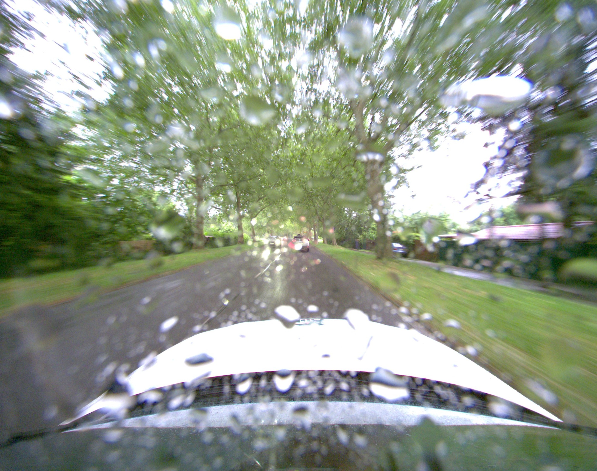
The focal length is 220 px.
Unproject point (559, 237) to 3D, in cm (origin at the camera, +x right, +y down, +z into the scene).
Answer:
(1131, 13, 985)

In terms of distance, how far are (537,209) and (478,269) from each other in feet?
12.7

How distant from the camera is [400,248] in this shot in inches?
870

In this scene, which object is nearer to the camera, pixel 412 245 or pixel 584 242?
pixel 584 242

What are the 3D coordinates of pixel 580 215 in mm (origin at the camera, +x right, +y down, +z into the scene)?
(9798, -658, 7864)

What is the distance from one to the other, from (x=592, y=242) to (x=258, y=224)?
211 feet

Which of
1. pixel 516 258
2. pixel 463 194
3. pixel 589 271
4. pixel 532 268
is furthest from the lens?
pixel 463 194

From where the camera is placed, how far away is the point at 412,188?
1618 centimetres

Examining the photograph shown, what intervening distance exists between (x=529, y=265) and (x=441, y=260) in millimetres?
6872

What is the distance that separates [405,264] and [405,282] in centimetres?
473

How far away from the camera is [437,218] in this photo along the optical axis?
2526 centimetres

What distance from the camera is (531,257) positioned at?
10464 millimetres

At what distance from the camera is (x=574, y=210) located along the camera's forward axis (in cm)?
741

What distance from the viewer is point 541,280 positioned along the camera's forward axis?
29.0 ft

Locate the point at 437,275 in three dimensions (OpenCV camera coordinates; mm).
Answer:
(4949, 1502, 8168)

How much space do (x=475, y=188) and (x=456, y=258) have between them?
5301 mm

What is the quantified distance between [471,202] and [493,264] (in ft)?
13.7

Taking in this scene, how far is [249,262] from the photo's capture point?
12237mm

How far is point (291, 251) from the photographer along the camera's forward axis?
20454mm

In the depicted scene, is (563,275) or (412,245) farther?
(412,245)

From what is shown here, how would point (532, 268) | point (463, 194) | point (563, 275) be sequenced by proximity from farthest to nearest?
1. point (463, 194)
2. point (532, 268)
3. point (563, 275)

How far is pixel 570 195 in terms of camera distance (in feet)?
23.2

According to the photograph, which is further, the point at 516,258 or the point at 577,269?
the point at 516,258
